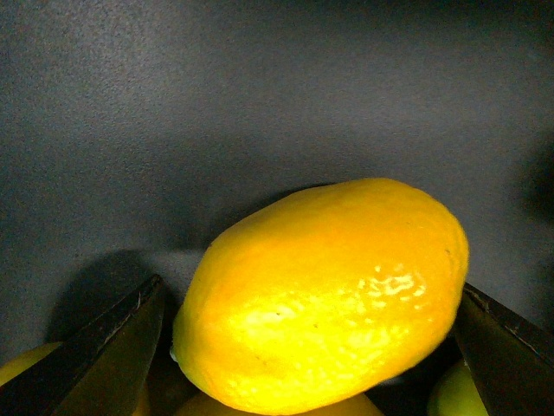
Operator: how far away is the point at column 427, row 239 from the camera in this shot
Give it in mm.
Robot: The depth is 78 millimeters.
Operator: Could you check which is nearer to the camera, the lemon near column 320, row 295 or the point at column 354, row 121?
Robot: The lemon near column 320, row 295 is nearer.
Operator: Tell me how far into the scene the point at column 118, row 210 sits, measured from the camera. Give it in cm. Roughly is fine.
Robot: Its depth is about 11 centimeters.
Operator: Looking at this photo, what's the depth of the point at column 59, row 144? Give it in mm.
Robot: 107 millimeters or so.
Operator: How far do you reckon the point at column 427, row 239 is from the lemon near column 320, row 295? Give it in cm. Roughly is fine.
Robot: Around 3 centimeters.
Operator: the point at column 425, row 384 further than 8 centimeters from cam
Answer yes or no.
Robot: yes
